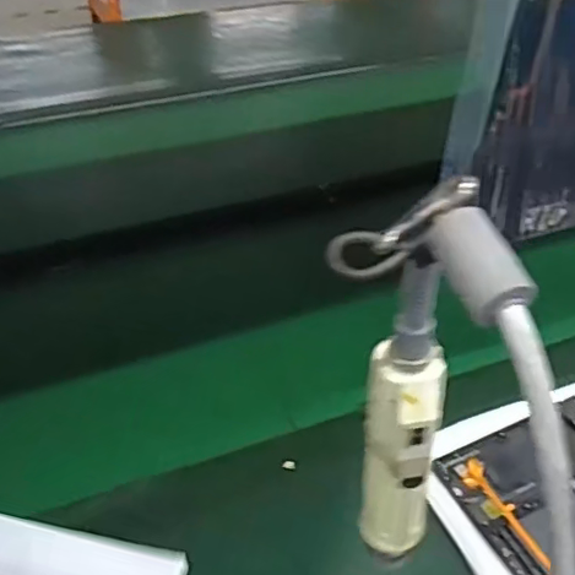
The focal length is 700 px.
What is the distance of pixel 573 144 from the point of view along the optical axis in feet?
1.61

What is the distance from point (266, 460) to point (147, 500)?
0.315 ft

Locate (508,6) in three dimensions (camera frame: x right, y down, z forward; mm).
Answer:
(124, -156, 408)

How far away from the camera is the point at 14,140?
51.92 inches

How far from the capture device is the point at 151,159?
5.360 ft

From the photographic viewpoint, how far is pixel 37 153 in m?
1.40

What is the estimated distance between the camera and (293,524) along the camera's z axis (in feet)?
1.70

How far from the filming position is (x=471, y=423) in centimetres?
56.3

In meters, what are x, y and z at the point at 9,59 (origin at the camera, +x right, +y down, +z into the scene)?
(-0.456, -0.370, 1.163)

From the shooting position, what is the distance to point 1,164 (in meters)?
1.33

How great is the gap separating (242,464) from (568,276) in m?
0.42

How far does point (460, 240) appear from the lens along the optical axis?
8.72 inches

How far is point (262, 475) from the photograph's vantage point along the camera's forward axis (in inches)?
21.00

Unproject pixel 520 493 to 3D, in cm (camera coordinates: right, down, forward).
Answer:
(17.7, 15.8, 52.3)
